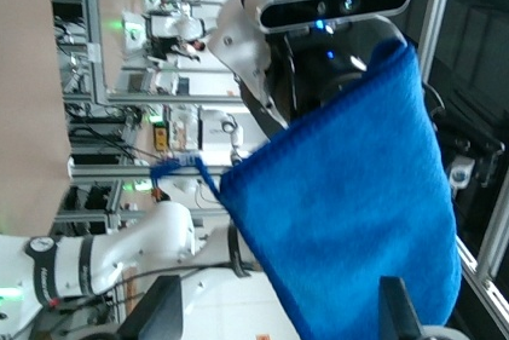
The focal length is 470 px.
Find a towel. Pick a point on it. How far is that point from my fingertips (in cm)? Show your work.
Where the fingertips would meet: pixel (280, 313), depth ~ 16.4 cm
Towel: pixel (341, 215), depth ~ 22.9 cm
Ahead = object depth - fingertip depth = 22.9 - 16.4 = 6.5 cm
Right of the fingertips ~ 2.6 cm
Down from the fingertips ~ -2.3 cm
Total distance = sqrt(ahead**2 + right**2 + down**2) = sqrt(6.5**2 + 2.6**2 + (-2.3)**2) = 7.4 cm
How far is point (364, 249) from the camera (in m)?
0.24
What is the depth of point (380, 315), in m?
0.15
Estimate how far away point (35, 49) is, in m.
1.20
